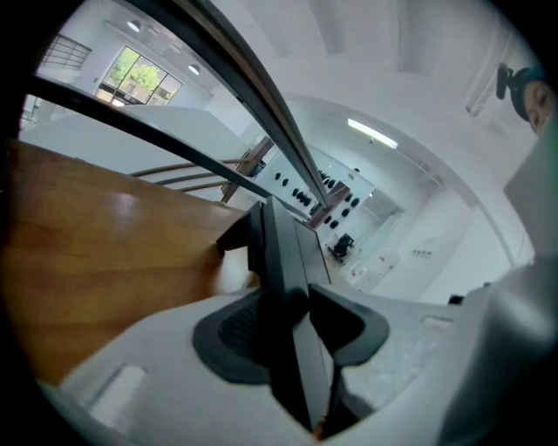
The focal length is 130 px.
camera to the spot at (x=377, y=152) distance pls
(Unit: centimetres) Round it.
About 299 cm.

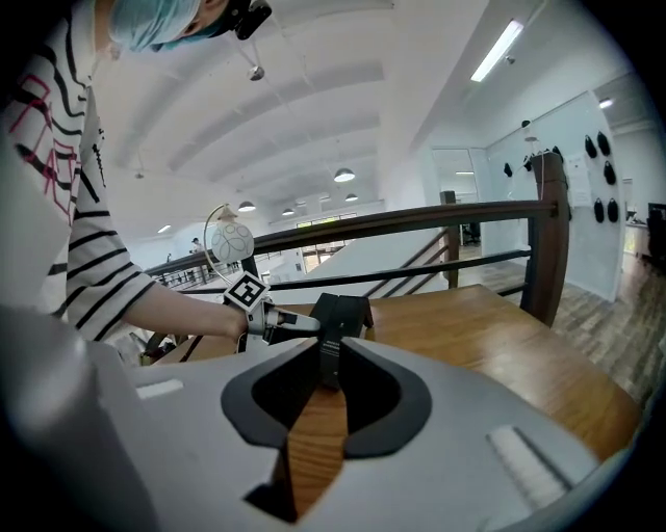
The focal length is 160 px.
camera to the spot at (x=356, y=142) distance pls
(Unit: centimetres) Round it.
About 434 cm.

